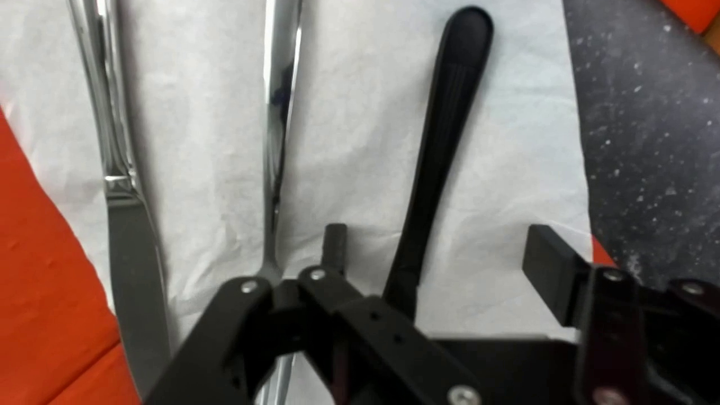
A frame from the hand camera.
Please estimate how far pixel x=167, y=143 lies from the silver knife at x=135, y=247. 4.2 cm.
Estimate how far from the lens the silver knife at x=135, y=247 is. 15.7 cm.
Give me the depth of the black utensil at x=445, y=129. 14.9 cm.
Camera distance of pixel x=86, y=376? 18.0 cm.
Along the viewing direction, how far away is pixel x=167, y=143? 14.9 cm.
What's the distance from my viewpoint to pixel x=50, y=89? 14.3 cm.
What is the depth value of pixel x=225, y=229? 15.9 cm.
